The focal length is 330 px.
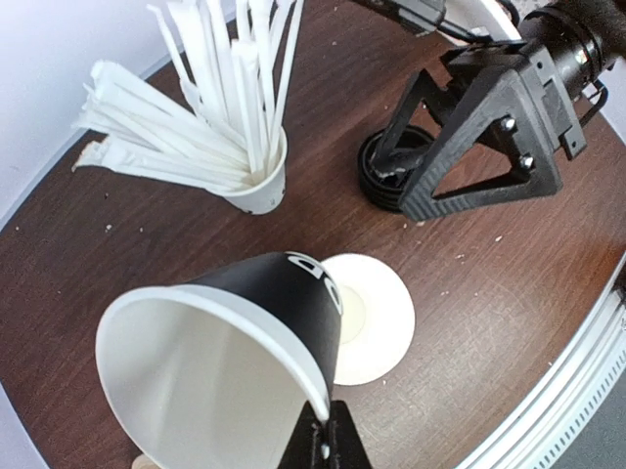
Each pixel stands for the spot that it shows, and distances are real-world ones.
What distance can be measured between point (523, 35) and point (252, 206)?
0.279 metres

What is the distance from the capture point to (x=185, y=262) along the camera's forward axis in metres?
0.372

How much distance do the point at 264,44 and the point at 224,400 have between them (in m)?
0.224

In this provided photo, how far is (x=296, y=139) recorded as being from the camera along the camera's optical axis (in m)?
0.398

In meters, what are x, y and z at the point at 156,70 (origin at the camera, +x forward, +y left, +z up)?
(0.429, 0.261, 0.275)

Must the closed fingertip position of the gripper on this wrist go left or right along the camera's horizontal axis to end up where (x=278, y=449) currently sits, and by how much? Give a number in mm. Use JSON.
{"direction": "left", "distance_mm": 18}

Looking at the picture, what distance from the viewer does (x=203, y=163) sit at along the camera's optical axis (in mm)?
251

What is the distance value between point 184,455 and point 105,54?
51.8cm

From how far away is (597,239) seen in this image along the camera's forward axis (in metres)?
0.371

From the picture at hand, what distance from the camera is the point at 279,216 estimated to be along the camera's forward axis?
0.380m

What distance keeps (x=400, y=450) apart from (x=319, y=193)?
322 millimetres

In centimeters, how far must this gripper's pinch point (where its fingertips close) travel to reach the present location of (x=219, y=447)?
5.7

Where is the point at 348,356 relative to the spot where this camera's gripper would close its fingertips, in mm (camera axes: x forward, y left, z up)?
(129, -18, -26)

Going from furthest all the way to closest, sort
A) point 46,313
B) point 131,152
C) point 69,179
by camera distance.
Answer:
point 69,179
point 46,313
point 131,152

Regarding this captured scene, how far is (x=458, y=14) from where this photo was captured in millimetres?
144

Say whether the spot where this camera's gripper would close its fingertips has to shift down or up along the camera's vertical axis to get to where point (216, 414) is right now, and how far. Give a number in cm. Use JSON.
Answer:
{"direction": "down", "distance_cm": 2.1}

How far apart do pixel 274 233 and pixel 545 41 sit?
1.053 ft

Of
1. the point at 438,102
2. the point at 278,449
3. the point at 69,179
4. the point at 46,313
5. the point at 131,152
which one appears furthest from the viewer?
the point at 69,179

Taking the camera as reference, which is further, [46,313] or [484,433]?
[46,313]

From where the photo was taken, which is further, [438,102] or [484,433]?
[484,433]

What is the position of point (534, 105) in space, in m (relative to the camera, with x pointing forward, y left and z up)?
(0.110, -0.089, 0.058)

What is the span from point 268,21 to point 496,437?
0.493 meters

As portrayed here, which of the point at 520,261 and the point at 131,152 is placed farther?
the point at 520,261

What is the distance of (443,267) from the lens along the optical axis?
0.367 meters

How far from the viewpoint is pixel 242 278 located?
0.344 feet

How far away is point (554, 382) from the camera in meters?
0.336

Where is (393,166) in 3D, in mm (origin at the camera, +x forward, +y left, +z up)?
(217, -49, 53)
